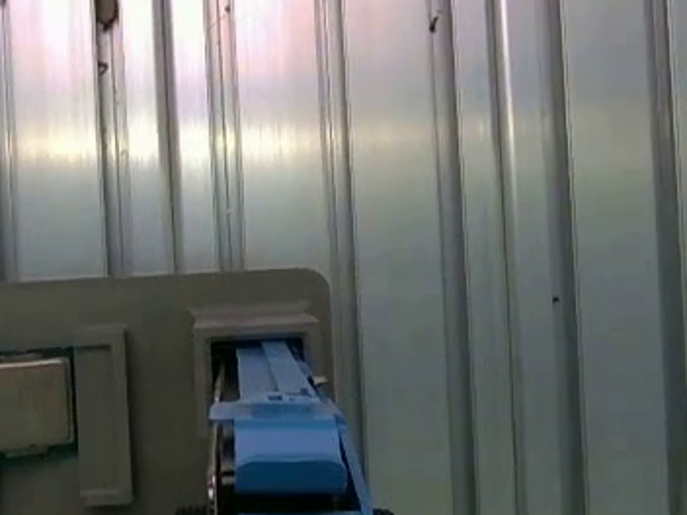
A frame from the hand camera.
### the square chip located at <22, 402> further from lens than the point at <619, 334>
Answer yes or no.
No

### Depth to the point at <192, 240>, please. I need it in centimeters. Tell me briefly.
The point at <192, 240> appears at a camera distance of 27.3 cm.

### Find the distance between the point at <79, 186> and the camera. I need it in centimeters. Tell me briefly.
The point at <79, 186> is at a depth of 26.6 cm.

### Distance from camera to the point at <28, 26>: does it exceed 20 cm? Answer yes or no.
Yes

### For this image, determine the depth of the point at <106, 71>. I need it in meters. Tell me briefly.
The estimated depth of the point at <106, 71> from the camera is 0.271 m.

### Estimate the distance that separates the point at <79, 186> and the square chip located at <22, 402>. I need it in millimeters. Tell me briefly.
From the point at <79, 186> to the square chip located at <22, 402> it is 78 mm.

